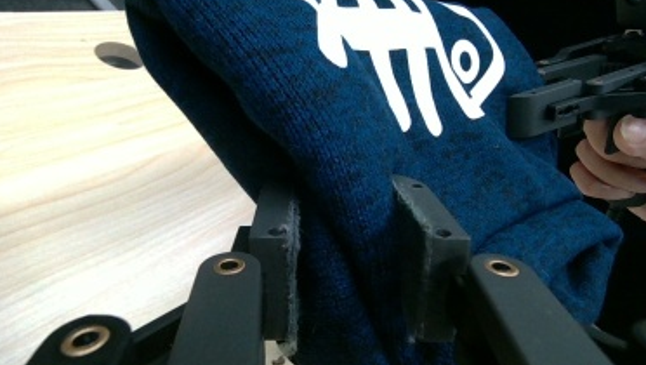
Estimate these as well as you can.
Farther one, point (108, 77) or point (238, 80)? point (108, 77)
What depth does the camera see point (99, 211) at? 266 mm
Depth estimate for the blue knit at (358, 235), please. 87 mm
